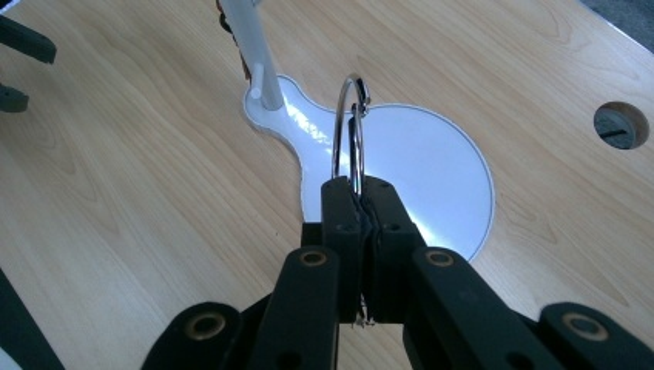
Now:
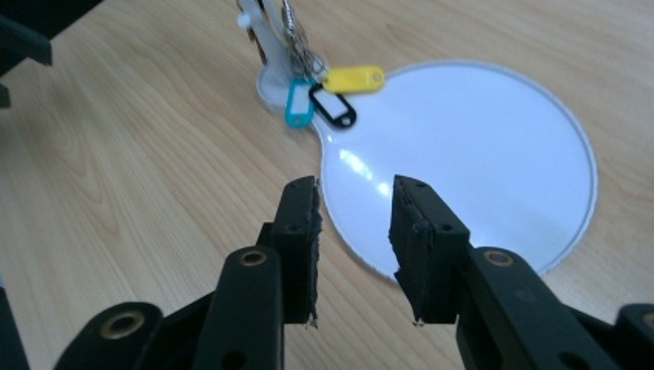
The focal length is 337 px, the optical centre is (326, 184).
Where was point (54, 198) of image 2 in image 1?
[44, 194]
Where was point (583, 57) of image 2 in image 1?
[501, 111]
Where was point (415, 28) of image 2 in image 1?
[381, 63]
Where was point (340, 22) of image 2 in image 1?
[316, 46]
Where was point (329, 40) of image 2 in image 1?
[306, 64]
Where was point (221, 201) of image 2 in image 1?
[213, 207]
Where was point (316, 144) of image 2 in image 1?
[295, 163]
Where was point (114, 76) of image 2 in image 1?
[91, 69]
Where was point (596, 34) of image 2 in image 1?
[512, 92]
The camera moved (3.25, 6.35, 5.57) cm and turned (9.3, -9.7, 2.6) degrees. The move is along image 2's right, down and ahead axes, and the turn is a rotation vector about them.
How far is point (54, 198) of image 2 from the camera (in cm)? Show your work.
In image 1: (44, 194)
Lens distortion: small
With the camera's turn undone = (44, 194) rotated by (-9.3, 9.7, -2.6) degrees = (127, 256)
Disparity in x = 127 - 54 = 73 px
Pixels from centre = 127 - 326 = -199 px
Depth = (focal length * move right - pixels from centre * move ahead) / disparity = (337 * 3.25 - (-199) * 5.57) / 73 = (1095.25 - (-1108.43)) / 73 = 2203.68 / 73 = 30.2 cm
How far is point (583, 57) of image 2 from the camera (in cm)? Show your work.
In image 1: (501, 111)
Lens distortion: small
With the camera's turn undone = (501, 111) rotated by (-9.3, 9.7, -2.6) degrees = (573, 152)
Disparity in y = 152 - 57 = 95 px
Pixels from centre = 152 - 184 = -32 px
Depth = (focal length * move down - pixels from centre * move ahead) / disparity = (337 * 6.35 - (-32) * 5.57) / 95 = (2139.95 - (-178.24)) / 95 = 2318.19 / 95 = 24.4 cm
